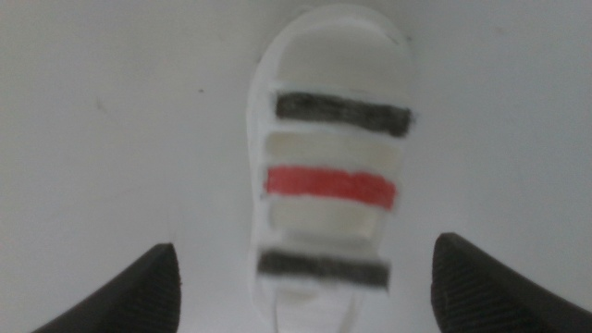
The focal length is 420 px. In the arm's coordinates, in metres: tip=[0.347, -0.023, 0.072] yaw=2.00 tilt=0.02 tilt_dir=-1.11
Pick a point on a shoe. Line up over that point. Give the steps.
Shoe: pixel (329, 176)
Where the gripper would land: (313, 254)
Gap right in the image ≈ 0.006 m
Gap up in the image ≈ 0.023 m
Image right, in the arm's axes = (cos(yaw), sin(yaw)) = (cos(2.00), sin(2.00)) = (-0.416, 0.909)
Image up, in the arm's axes = (-sin(yaw), cos(yaw)) = (-0.909, -0.416)
Move = gap right × image right + gap up × image up = 0.006 × (-0.416, 0.909) + 0.023 × (-0.909, -0.416) = (-0.023, -0.004) m
Target = tip + move = (0.347, -0.023) + (-0.023, -0.004) = (0.324, -0.027) m
Length of the move = √((-0.023)² + (-0.004)²) = 0.023 m
Lined up already (within 0.02 m)? 0.023 ≥ 0.02, so no
